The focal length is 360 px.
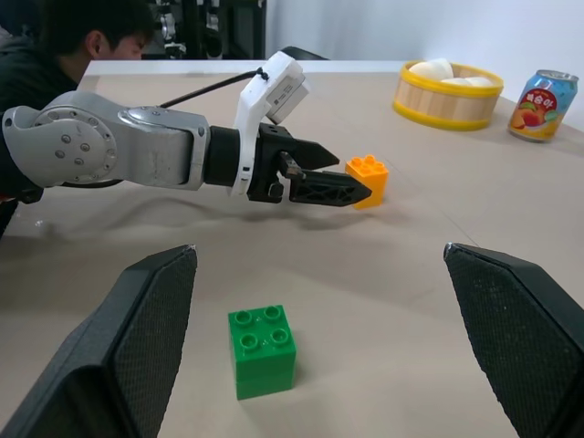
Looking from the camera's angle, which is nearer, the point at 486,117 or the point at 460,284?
the point at 460,284

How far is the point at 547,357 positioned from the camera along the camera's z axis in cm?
6.4

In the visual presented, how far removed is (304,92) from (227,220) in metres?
0.126

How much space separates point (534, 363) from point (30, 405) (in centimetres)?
8.6

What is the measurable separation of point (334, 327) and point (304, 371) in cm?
3.9

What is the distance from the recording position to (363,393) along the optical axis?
20.5 cm

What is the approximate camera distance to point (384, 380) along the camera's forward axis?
0.212m

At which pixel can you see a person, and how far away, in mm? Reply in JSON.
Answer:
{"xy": [73, 36], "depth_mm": 783}

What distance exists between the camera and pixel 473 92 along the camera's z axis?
0.542 meters

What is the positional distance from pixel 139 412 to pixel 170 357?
0.016 m

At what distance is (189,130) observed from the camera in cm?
26.7

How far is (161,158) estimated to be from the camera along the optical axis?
0.868 ft

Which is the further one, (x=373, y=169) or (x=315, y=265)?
(x=373, y=169)

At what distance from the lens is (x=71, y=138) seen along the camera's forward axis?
23.6 cm

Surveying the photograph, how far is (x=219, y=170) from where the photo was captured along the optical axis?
28.8cm

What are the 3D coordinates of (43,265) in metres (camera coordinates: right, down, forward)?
(-0.177, 0.034, 0.258)

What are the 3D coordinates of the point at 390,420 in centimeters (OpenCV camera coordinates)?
(5.6, 11.0, 19.3)

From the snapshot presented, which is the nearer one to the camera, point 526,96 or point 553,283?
point 553,283
